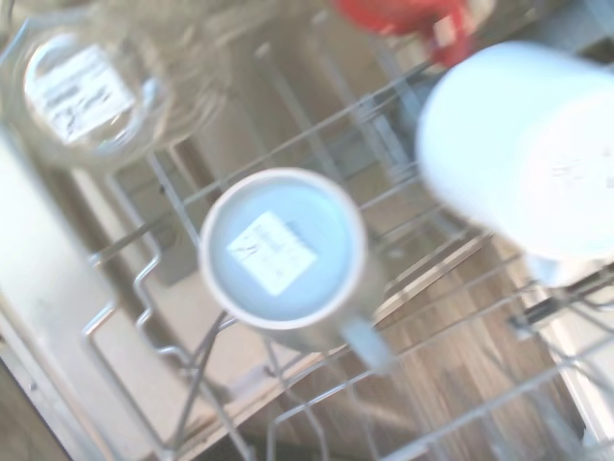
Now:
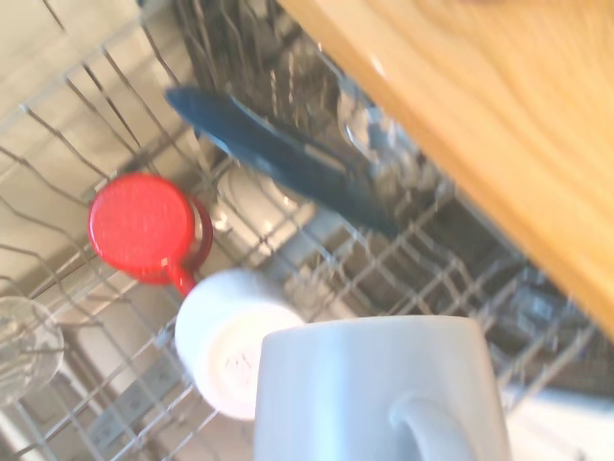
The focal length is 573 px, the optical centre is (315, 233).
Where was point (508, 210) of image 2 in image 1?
out of view
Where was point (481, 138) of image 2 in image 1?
out of view
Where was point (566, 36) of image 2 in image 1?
out of view
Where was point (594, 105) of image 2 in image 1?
out of view
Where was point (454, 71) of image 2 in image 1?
out of view
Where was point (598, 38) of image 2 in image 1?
out of view
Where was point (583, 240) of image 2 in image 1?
out of view
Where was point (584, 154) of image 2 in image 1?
out of view
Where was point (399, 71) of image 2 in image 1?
out of view
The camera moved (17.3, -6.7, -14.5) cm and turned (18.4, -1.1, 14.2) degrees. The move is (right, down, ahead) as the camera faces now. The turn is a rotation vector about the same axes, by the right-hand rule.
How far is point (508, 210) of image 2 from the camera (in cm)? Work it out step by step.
Same point in image 1: out of view, so can't triangulate
Estimated depth ≈ 25.4 cm
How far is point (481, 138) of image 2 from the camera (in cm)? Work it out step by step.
Same point in image 1: out of view, so can't triangulate
Estimated depth ≈ 25.5 cm
